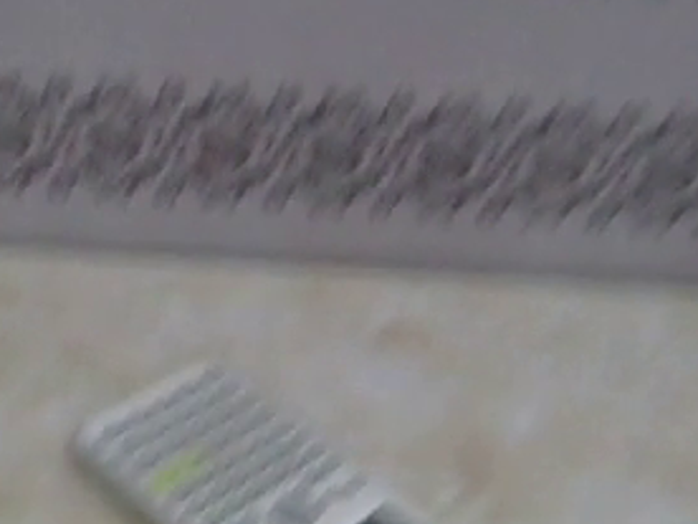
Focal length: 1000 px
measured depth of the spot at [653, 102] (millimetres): 538
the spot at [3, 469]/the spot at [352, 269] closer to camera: spot at [3, 469]
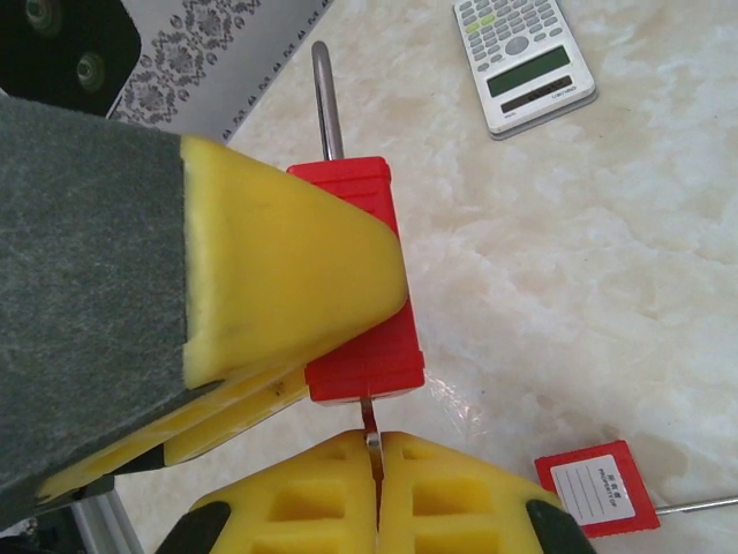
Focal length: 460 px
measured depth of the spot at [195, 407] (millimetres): 65
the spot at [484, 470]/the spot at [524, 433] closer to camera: spot at [484, 470]
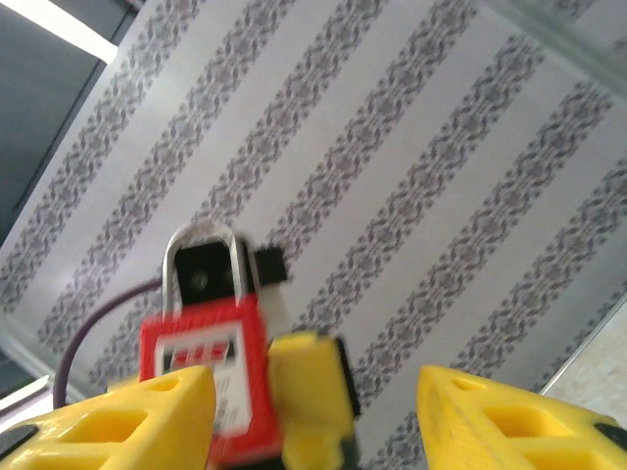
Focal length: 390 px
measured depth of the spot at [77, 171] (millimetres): 734
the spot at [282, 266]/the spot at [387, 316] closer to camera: spot at [282, 266]
